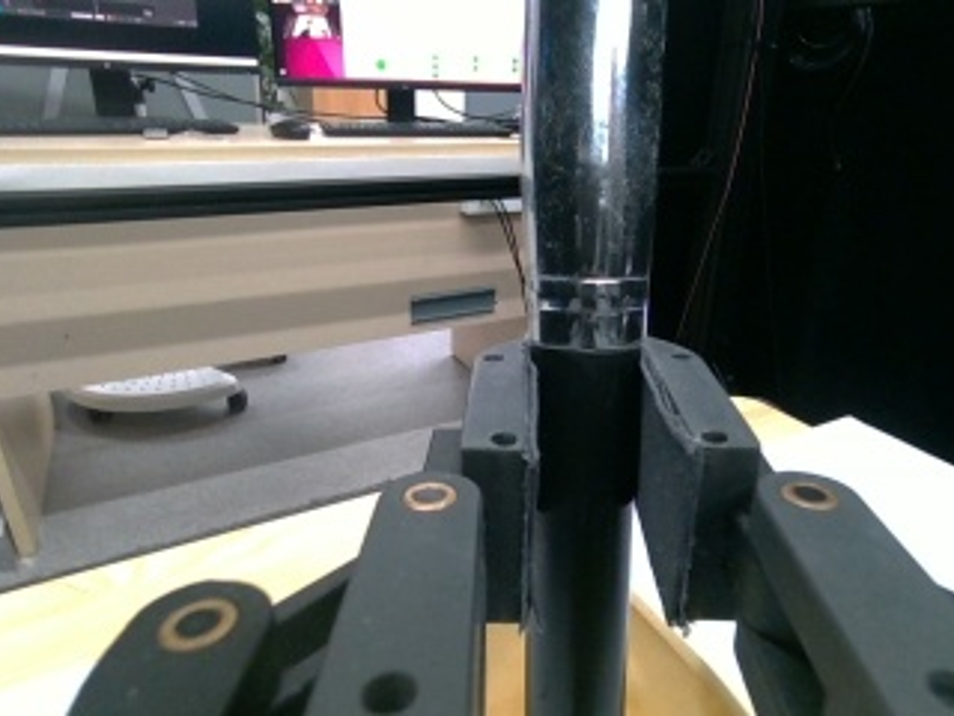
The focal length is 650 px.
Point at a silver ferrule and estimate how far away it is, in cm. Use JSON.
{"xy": [591, 64], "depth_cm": 8.6}
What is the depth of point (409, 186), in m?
1.02
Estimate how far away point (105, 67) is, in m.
1.34
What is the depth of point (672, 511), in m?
0.08
